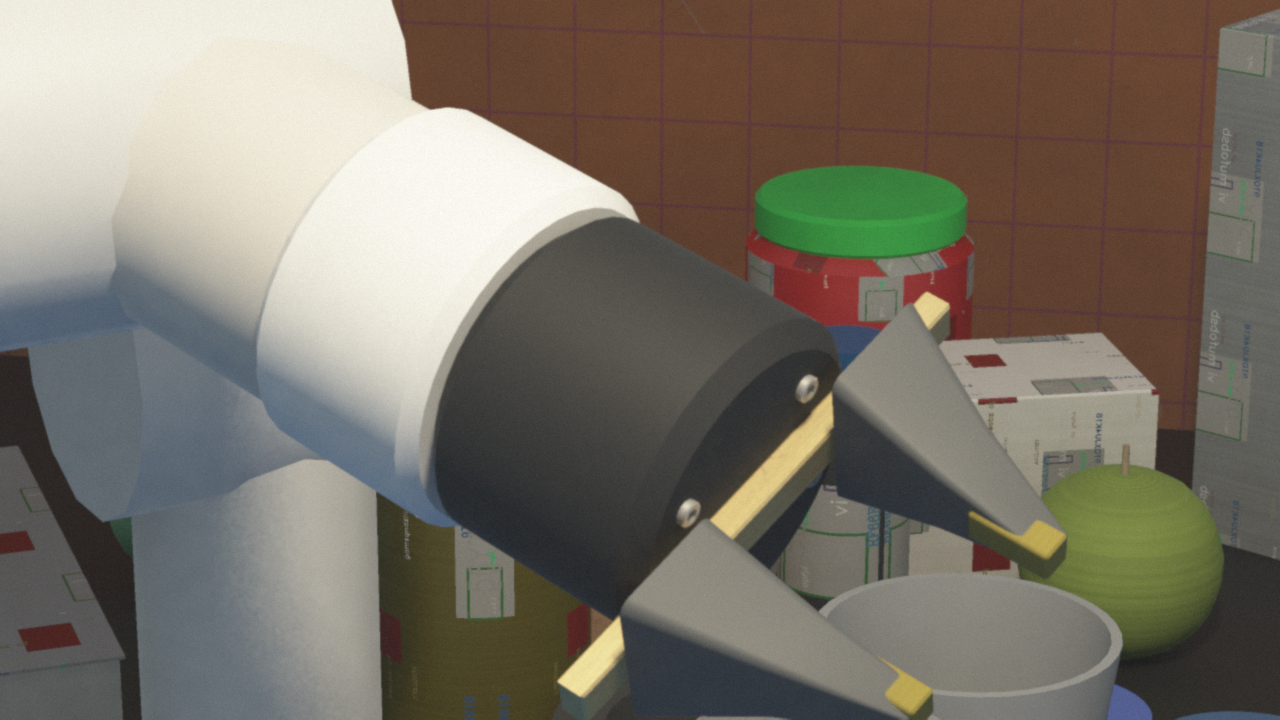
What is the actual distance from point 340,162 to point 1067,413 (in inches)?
22.53

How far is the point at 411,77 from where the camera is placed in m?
1.421

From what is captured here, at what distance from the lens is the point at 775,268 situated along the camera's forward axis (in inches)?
46.95

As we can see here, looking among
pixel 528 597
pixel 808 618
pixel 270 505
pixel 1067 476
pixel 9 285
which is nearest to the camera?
pixel 808 618

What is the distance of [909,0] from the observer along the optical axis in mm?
1369

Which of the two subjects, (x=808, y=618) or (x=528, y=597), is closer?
(x=808, y=618)

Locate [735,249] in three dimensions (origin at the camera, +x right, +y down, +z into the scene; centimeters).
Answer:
(4.2, -4.9, 141.9)

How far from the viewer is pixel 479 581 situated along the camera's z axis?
0.976 m

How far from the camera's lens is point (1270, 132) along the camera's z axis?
112.5cm

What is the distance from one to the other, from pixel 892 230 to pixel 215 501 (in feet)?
1.391

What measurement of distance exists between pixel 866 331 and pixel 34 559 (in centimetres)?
29.2

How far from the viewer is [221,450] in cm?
79.2

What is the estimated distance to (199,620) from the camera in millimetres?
823

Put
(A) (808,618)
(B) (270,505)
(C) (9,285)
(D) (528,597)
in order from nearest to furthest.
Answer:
1. (A) (808,618)
2. (C) (9,285)
3. (B) (270,505)
4. (D) (528,597)

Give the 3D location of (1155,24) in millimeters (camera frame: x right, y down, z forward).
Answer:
(217, -141, 1353)

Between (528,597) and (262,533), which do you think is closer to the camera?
(262,533)

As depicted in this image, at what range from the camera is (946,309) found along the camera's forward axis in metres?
0.593

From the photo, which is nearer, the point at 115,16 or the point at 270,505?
the point at 115,16

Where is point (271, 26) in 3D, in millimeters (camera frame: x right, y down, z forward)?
(-71, -64, 620)

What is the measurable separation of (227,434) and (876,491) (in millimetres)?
254

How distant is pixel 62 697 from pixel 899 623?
0.276 meters

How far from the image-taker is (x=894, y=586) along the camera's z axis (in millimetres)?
915

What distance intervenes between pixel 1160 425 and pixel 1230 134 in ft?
0.966
